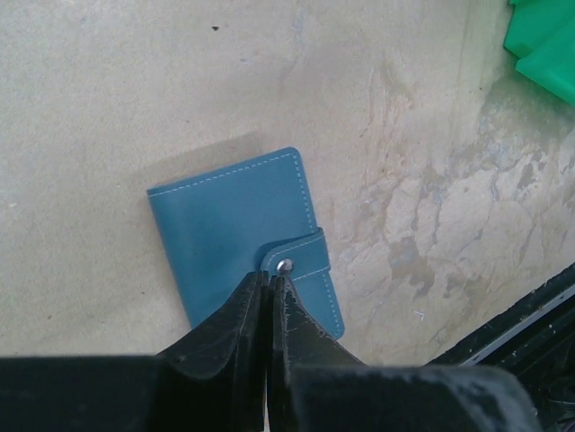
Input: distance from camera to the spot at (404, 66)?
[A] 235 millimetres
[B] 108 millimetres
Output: A
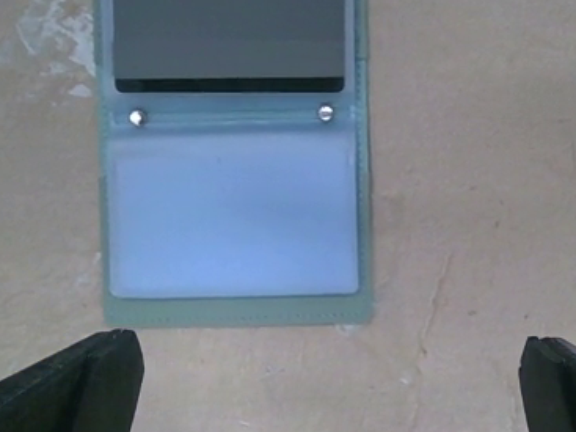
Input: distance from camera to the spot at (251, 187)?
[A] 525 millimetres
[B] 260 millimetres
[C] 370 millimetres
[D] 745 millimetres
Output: B
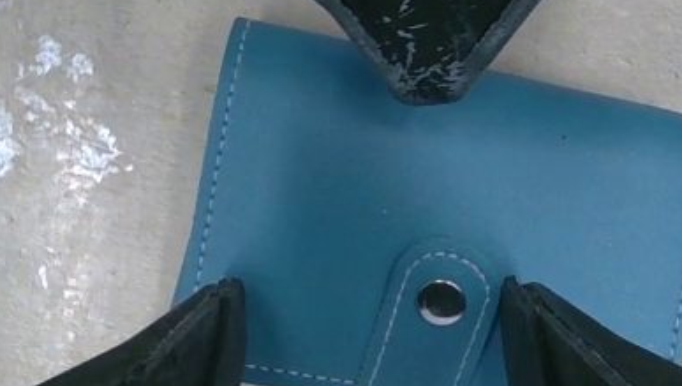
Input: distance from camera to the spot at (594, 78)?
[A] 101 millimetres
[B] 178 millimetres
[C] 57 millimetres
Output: B
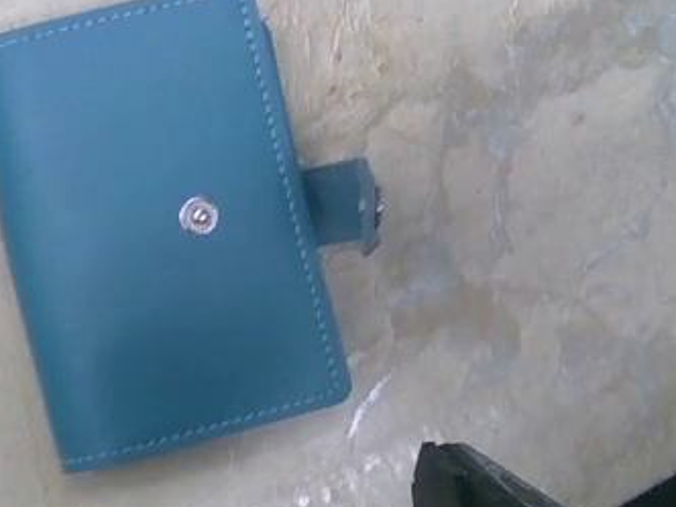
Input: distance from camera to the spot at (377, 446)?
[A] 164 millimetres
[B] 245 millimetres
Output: B
